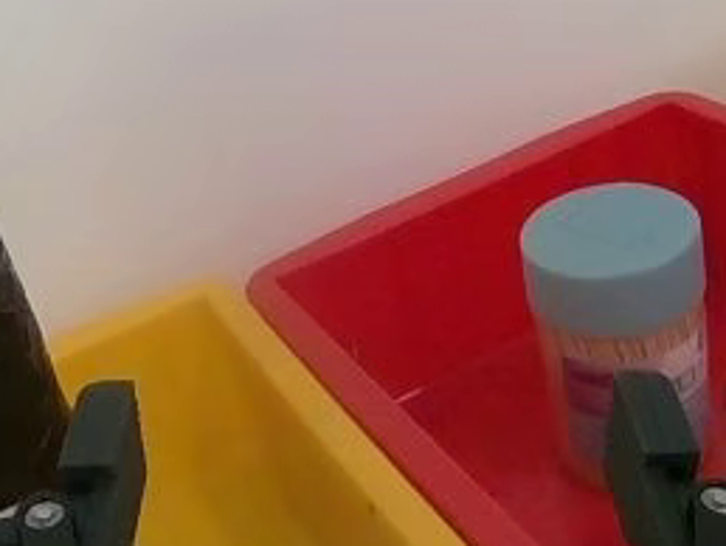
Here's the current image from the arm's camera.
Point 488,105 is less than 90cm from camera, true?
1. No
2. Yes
2.

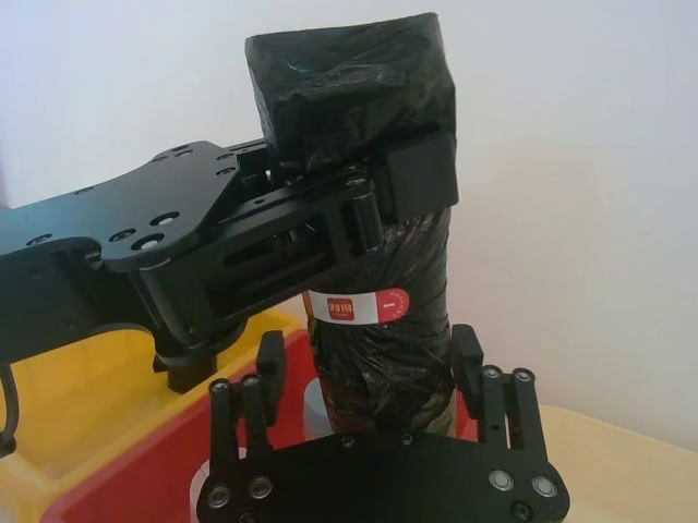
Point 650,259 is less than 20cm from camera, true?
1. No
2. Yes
1.

